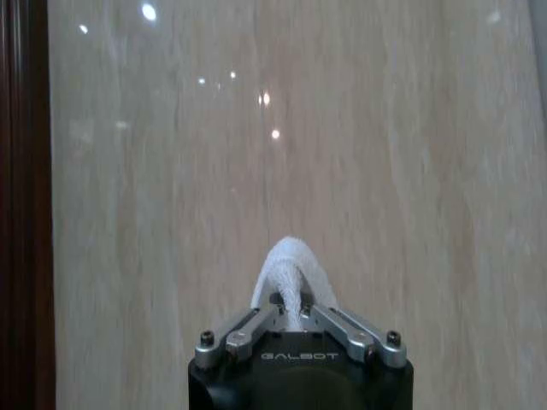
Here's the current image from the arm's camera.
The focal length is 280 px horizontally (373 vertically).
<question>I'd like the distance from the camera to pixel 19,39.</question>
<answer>11.5 in.</answer>
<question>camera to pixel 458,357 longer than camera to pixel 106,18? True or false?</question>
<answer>False.</answer>
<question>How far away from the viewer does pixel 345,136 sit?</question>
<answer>11.1 in.</answer>
